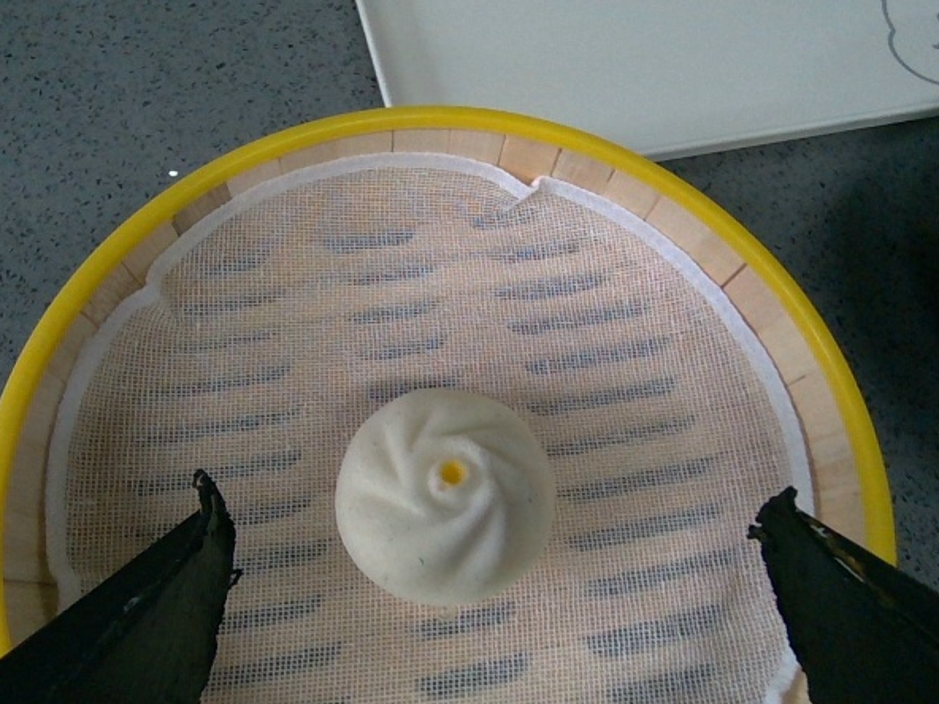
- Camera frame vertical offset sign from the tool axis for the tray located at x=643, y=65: Up
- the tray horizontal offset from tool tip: Right: 3.4 inches
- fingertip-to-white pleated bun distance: 1.7 inches
